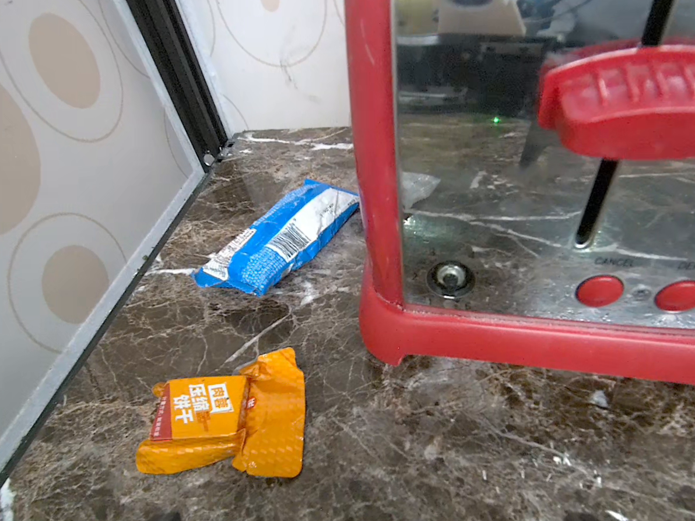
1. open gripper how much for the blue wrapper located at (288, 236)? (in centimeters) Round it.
Looks like 4 centimeters.
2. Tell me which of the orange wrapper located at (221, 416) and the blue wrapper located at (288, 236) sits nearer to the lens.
Looks like the orange wrapper.
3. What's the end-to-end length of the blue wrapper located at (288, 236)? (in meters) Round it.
Roughly 0.11 meters.
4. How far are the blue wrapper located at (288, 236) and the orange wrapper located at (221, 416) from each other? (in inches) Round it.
Close to 5 inches.
